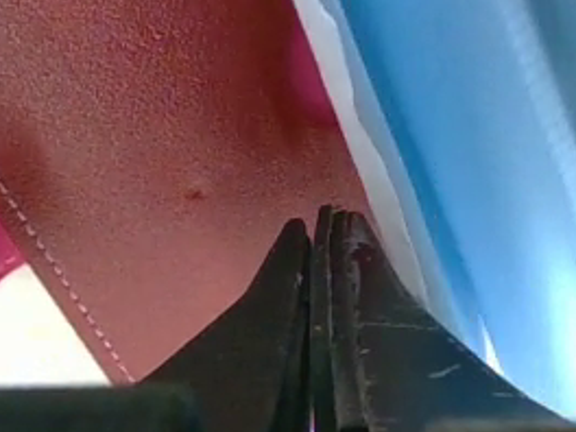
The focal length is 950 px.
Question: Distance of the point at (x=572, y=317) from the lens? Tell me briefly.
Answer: Measured from the camera, the point at (x=572, y=317) is 4.7 in away.

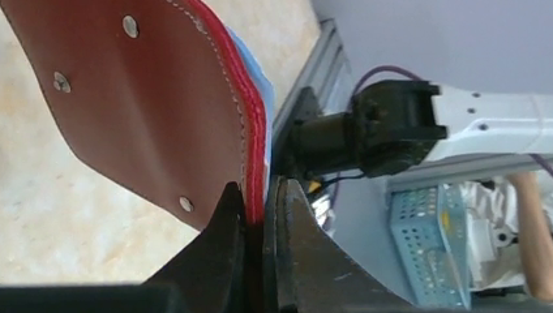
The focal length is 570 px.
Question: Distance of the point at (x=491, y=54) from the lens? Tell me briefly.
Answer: Measured from the camera, the point at (x=491, y=54) is 32.8 in away.

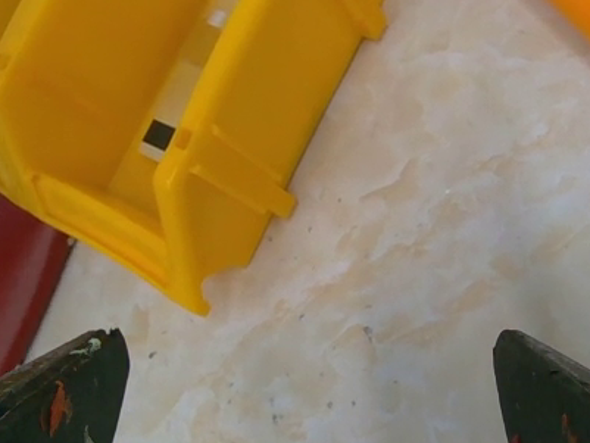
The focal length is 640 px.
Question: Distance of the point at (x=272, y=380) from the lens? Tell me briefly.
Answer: Measured from the camera, the point at (x=272, y=380) is 10.3 in away.

